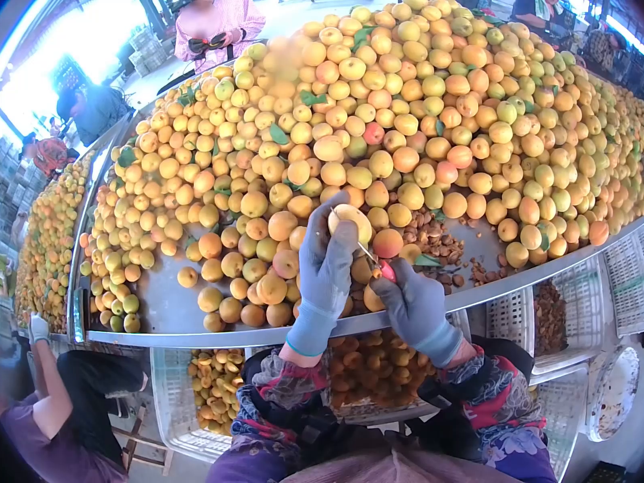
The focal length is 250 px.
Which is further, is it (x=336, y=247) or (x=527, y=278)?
(x=527, y=278)

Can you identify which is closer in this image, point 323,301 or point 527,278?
point 323,301

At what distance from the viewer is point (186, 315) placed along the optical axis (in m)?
0.448

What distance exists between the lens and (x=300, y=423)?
9.90 inches

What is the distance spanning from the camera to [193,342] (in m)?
0.371

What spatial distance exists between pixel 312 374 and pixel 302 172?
1.032ft

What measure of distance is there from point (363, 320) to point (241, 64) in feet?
1.884

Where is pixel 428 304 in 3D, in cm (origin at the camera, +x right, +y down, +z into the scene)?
(11.3, 6.8, 24.2)

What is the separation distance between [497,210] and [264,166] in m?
0.452

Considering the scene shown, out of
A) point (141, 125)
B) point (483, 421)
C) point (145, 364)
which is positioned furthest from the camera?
point (145, 364)

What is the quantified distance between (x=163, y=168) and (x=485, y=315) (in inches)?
41.62

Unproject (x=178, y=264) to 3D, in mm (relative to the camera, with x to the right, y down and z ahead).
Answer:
(-330, 52, 500)

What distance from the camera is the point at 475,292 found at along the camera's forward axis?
0.316 m

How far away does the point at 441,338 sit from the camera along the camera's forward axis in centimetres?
24.8

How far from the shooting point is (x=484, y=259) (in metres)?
0.386

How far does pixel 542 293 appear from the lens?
0.614 meters

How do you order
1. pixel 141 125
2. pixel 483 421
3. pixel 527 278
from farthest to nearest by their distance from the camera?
1. pixel 141 125
2. pixel 527 278
3. pixel 483 421

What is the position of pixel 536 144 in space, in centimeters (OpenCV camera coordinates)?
(41.2, -19.3, 31.7)

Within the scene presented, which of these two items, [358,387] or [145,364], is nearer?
[358,387]

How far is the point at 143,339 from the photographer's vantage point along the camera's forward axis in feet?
1.245

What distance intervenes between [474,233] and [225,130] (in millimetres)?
566

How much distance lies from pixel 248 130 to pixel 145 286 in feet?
1.461

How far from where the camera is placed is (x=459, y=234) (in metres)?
0.412
